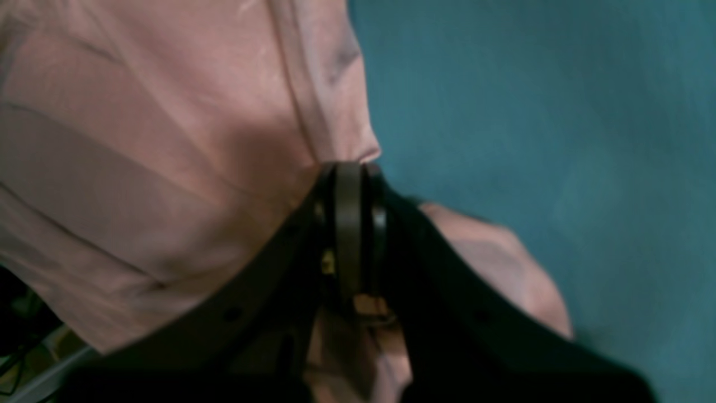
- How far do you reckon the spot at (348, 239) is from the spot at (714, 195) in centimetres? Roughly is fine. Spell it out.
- Eleven centimetres.
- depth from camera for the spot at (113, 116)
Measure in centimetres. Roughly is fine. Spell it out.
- Sixteen centimetres.
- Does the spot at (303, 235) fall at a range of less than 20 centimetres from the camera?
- Yes.
